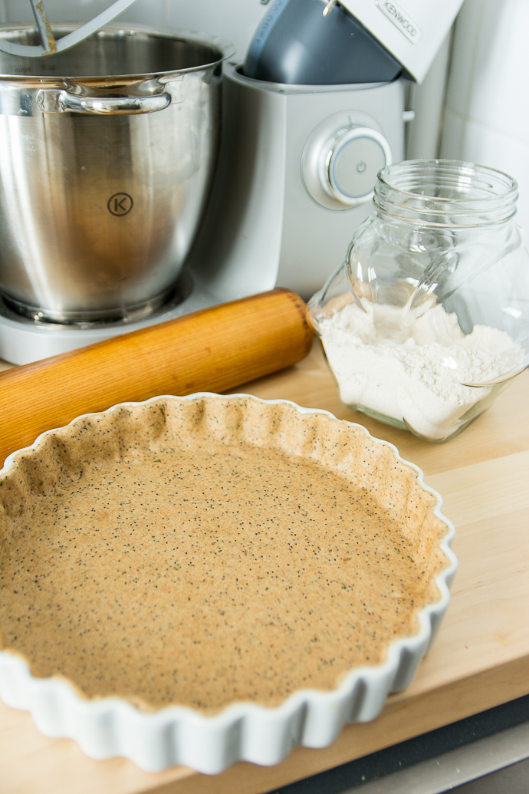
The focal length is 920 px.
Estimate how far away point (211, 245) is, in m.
0.831
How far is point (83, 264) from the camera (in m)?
0.685
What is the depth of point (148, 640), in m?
0.488
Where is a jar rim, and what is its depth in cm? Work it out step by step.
Pixel: (446, 192)
Edge pixels: (375, 187), (516, 197)
Span in the image = sqrt((516 - 375)^2 + (197 - 187)^2) = 141 px
Physical span: about 10.4 cm
Depth = focal length * physical span / span in the image = 920 * 10.4 / 141 = 67.9 cm
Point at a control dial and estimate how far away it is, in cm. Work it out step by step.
Pixel: (343, 163)
Edge pixels: (320, 204), (375, 122)
Span in the image = sqrt((375 - 320)^2 + (204 - 122)^2) = 99 px
Physical span: about 7.9 cm
Depth = focal length * physical span / span in the image = 920 * 7.9 / 99 = 73.4 cm
